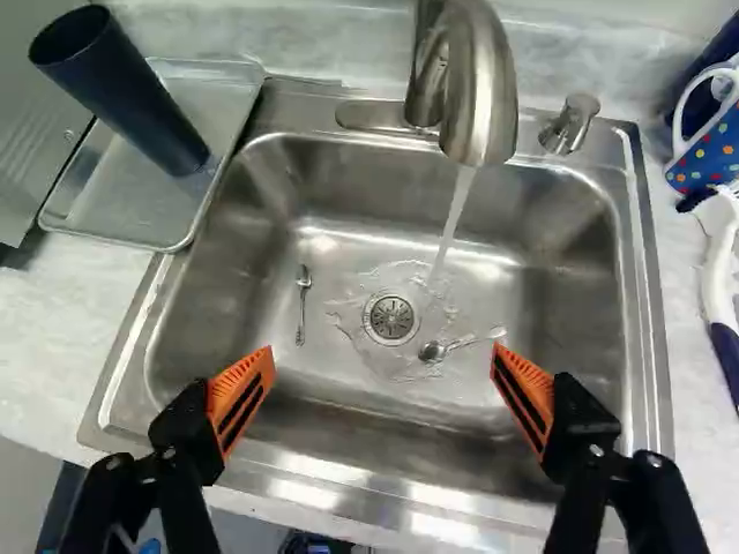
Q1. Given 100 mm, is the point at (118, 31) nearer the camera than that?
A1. no

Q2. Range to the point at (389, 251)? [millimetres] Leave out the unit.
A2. 565

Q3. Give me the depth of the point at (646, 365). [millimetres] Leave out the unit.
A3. 299

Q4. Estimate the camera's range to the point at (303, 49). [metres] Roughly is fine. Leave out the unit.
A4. 0.41

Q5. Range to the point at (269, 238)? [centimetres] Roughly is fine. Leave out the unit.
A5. 52

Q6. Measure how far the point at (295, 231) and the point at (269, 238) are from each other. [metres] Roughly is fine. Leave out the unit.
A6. 0.06

